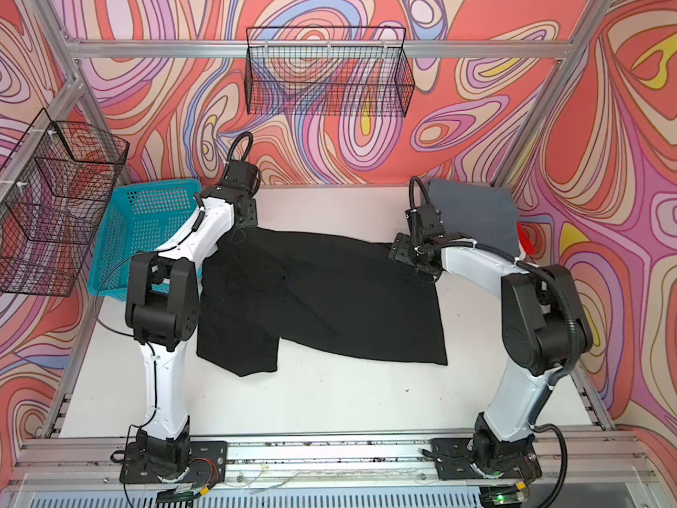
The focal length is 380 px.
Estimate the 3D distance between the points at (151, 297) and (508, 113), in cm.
106.7
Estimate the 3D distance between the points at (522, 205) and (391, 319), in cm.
63.1
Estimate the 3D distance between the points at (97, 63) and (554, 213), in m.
1.246
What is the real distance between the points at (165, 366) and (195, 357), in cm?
31.8
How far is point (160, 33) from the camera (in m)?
0.925
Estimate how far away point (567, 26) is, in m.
0.918
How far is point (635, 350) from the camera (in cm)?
76.6
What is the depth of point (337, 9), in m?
0.902
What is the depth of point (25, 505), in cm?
70.4
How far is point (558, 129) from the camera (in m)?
1.031
